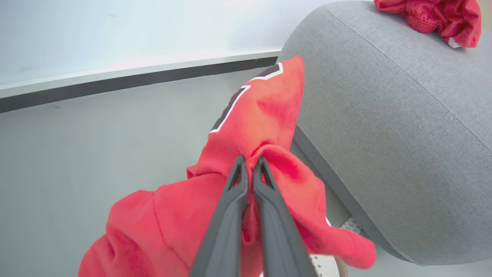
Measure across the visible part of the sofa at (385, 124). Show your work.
Actual span ≈ 49.0 cm
Endpoints: (385, 14), (385, 250)
Apparent span = 250 - 14 = 236 px
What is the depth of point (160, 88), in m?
0.58
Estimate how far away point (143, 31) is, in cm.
45.3
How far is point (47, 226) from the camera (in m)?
0.33
